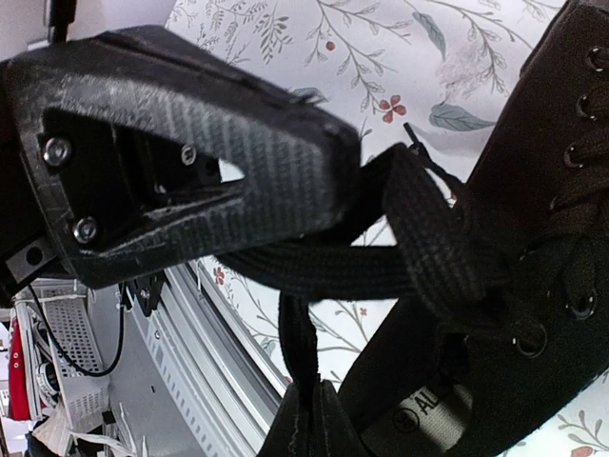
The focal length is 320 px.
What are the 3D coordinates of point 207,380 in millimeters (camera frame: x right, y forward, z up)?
(-86, 255, -135)

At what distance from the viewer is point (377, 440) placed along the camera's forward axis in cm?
12.3

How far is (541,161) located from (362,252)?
2.76 inches

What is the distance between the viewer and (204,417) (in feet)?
0.854

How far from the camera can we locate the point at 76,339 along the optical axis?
0.520 metres

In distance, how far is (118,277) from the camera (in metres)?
0.071

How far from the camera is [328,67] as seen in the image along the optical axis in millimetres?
175

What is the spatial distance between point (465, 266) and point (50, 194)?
0.089 m

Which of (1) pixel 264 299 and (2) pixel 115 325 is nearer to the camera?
(1) pixel 264 299

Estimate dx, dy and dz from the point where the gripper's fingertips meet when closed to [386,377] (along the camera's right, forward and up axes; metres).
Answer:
(0.025, 0.003, 0.003)

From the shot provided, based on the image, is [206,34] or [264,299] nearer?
[264,299]

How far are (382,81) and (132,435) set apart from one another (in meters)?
0.641

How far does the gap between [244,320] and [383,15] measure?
0.214 metres

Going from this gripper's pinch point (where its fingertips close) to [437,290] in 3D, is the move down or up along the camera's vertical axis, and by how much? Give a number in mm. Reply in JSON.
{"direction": "up", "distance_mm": 42}

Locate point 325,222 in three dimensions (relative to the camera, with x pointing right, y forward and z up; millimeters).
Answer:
(3, 49, 1)

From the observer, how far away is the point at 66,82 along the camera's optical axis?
45 millimetres

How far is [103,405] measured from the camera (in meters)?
0.514

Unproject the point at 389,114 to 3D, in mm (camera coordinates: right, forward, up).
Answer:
(41, 150, 55)

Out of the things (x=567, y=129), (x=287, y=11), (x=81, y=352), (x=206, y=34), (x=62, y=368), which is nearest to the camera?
(x=567, y=129)

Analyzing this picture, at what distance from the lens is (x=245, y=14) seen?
0.761ft

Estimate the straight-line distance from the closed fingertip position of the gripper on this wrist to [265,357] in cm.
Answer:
12.2

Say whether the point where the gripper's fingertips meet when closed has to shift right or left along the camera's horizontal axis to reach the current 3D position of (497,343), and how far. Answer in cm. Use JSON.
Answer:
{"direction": "right", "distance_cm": 4.5}

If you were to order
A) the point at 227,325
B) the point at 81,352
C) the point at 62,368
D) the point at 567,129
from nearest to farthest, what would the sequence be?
1. the point at 567,129
2. the point at 227,325
3. the point at 62,368
4. the point at 81,352

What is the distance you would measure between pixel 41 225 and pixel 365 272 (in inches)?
3.69

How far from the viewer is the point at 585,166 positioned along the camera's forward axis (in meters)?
0.065

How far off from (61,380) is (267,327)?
0.513 meters

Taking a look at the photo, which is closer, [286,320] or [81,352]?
[286,320]
